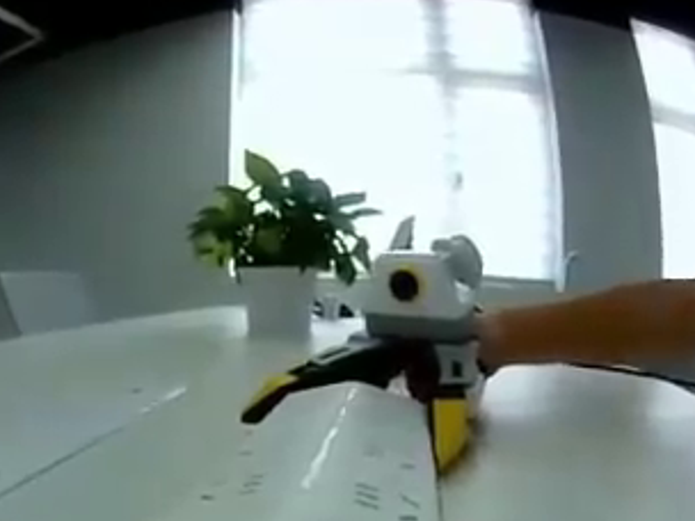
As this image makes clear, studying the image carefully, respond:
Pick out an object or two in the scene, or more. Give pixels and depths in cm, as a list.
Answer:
- potted plant (284,241): 89.1 cm

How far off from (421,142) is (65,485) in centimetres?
255.9

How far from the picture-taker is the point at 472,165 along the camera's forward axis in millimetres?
2545

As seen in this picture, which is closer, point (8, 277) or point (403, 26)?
point (8, 277)

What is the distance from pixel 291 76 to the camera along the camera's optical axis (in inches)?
104.68

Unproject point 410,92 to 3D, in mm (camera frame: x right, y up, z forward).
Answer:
(372, 948, 2597)

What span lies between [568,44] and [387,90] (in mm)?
1149

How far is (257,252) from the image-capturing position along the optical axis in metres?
0.908

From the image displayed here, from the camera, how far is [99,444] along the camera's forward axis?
0.255m

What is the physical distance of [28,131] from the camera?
2663mm

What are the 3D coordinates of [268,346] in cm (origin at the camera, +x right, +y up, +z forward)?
(-12.0, -13.1, 72.7)

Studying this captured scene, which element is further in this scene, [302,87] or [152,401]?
[302,87]

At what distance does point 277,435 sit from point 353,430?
0.034 meters

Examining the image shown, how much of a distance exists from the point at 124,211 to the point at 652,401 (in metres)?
2.679

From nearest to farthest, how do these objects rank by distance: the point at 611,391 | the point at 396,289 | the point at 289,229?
the point at 396,289 → the point at 611,391 → the point at 289,229

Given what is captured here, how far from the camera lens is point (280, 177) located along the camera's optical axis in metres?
0.984

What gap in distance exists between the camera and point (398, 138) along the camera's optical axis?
2.587 m

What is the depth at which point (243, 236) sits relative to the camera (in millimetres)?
942
